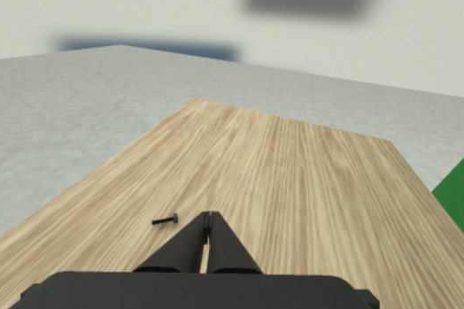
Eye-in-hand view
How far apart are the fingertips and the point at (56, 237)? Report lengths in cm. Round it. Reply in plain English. 18 centimeters away.
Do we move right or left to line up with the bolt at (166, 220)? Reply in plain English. Left.
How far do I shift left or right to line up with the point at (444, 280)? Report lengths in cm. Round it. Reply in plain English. About 24 centimeters right.
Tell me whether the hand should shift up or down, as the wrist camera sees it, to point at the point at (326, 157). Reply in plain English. Up, in the image.
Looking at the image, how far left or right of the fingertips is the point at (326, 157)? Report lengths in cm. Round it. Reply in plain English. Around 21 centimeters right.
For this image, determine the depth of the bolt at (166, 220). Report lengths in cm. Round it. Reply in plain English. Estimated at 23 centimeters.
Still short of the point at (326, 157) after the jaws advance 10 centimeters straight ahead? Yes
